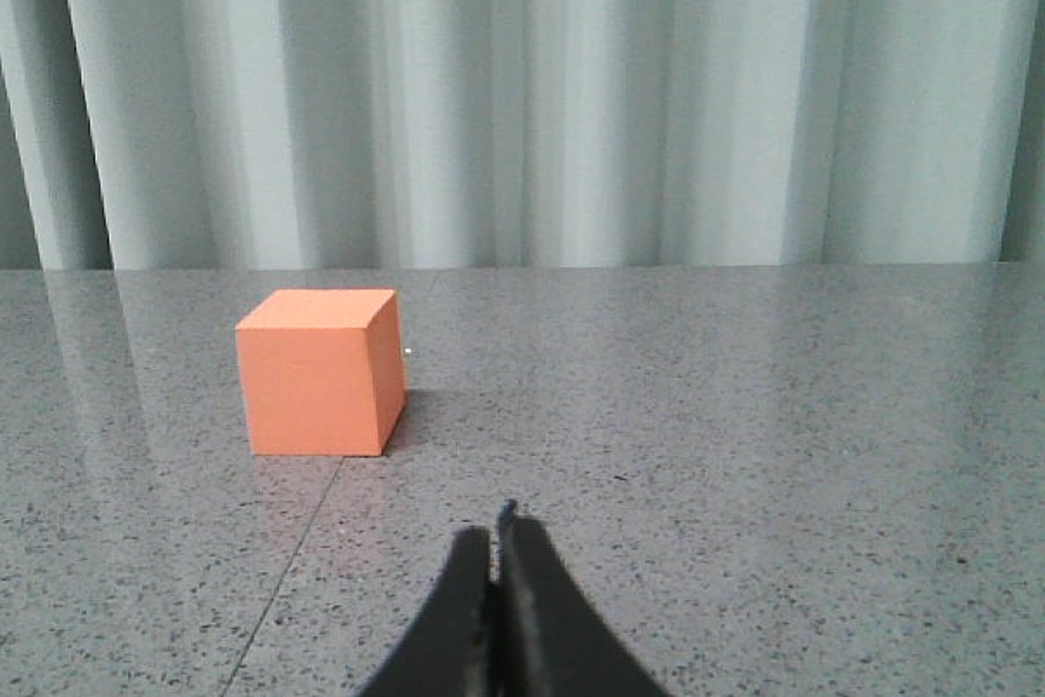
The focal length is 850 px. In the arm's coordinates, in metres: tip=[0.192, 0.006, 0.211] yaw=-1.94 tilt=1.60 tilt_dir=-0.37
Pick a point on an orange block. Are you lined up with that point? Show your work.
Orange block: at (321, 371)
Spot straight below the gripper: below the picture
Offset right in the picture ≈ -0.078 m
Offset up in the picture ≈ 0.253 m
Picture right, in the arm's axes = (cos(yaw), sin(yaw)) = (cos(-1.94), sin(-1.94)) = (-0.361, -0.933)
Picture up, in the arm's axes = (-sin(yaw), cos(yaw)) = (0.933, -0.361)
Move = offset right × picture right + offset up × picture up = -0.078 × (-0.361, -0.933) + 0.253 × (0.933, -0.361) = (0.264, -0.019) m
Goal = tip + move = (0.192, 0.006) + (0.264, -0.019) = (0.456, -0.013) m
Distance to move = √(0.264² + (-0.019)²) = 0.265 m
Lined up (within 0.02 m)? 0.265 ≥ 0.02, so no
